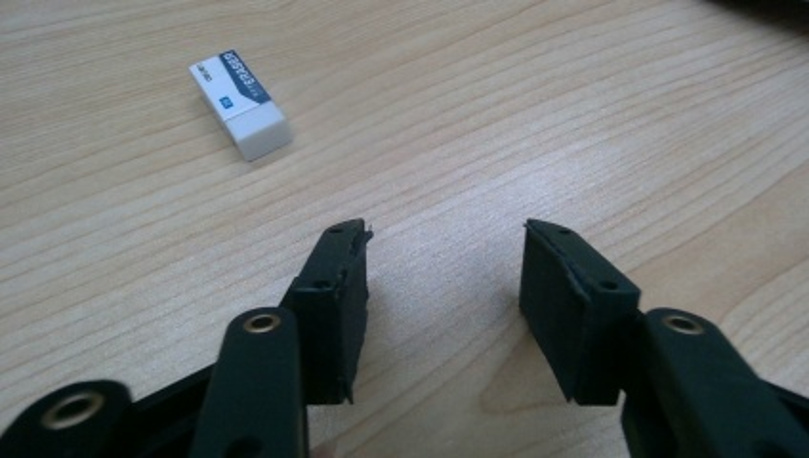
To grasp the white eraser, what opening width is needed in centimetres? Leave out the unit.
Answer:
1.7
